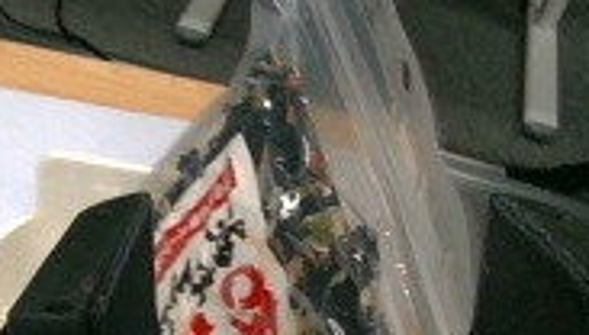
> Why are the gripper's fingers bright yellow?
The gripper's fingers are black, not bright yellow.
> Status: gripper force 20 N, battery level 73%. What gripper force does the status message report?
The reported gripper force is 20 N.
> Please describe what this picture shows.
A clear plastic bag holding dark, mixed dried pieces and a white packet with red and black writing is seen between two black gripper fingers, with a table and a dark floor behind it.
> In the actual world, the point at (580, 317) is how far from the bag at (300, 304)? Roughly is fine.
Roughly 116 mm
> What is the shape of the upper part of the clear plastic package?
Tapered, narrowing toward the top
> Depth to the point at (275, 291), please. Roughly is fine.
Roughly 199 mm
> How far does the camera sit from the point at (339, 1)? Roughly is fine.
Roughly 211 mm
> Less than 50 mm from the camera: is that where the point at (510, 288) is? (yes/no)
No
